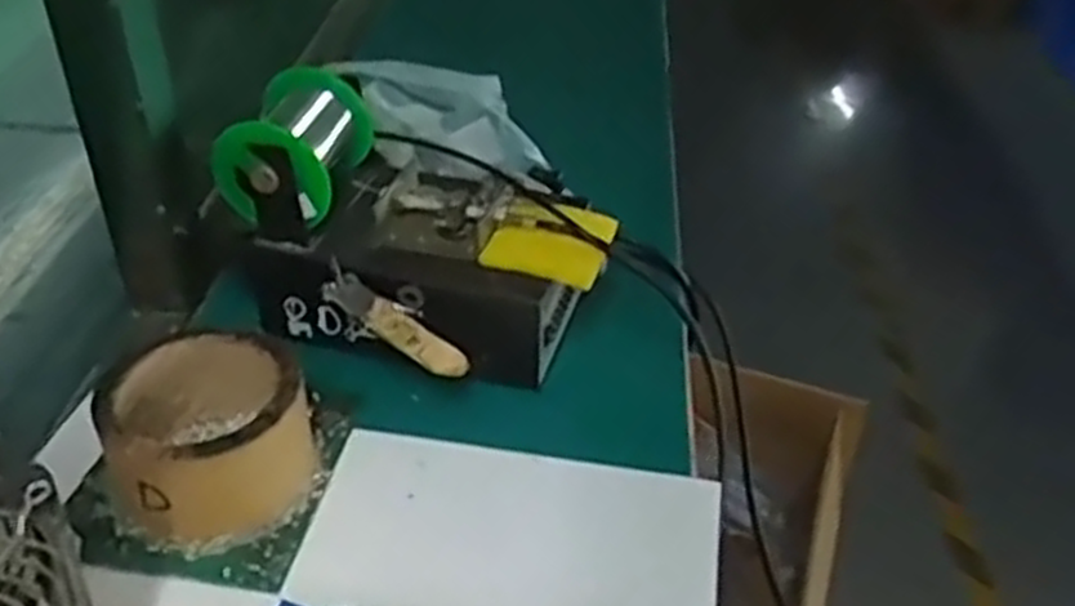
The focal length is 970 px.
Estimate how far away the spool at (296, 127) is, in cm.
55.3
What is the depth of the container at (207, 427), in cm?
47.8
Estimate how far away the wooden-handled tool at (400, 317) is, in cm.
52.8
